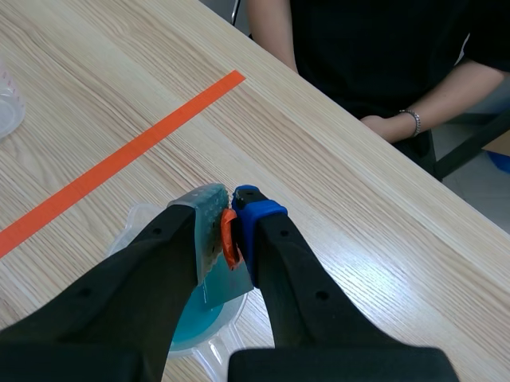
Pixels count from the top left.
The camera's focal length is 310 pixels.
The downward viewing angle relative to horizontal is 62 degrees.
